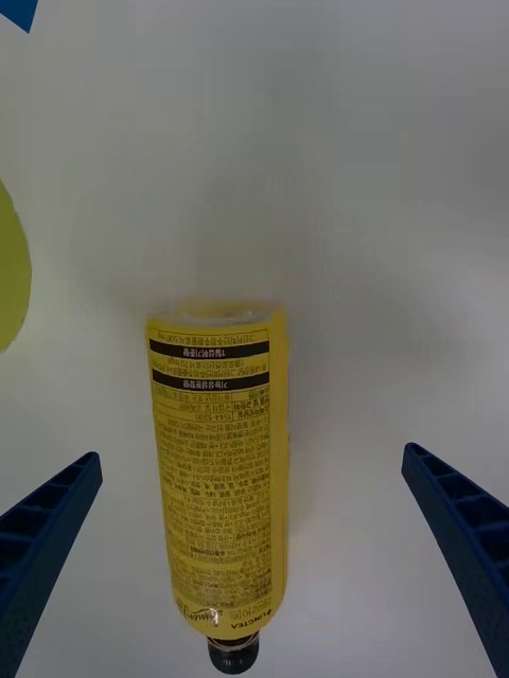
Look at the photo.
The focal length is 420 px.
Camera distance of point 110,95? 20.6cm
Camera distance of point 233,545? 18.1cm
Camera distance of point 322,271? 19.4cm
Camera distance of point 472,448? 19.2cm
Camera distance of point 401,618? 23.0cm
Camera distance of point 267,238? 19.9cm
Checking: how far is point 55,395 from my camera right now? 27.6cm
